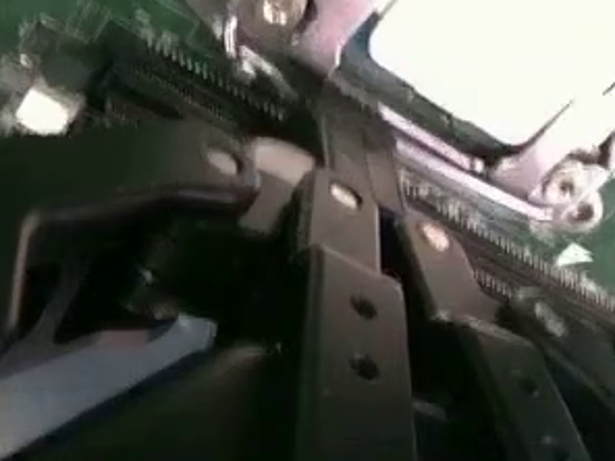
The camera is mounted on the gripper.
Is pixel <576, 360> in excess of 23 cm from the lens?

Nope

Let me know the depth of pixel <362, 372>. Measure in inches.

3.5 in, roughly.

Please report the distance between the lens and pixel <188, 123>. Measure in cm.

Roughly 11.8 cm from the viewpoint.

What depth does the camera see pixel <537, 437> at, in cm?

Maybe 8.8 cm.

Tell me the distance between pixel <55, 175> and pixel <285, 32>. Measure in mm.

63 mm

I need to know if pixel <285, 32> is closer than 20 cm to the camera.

Yep

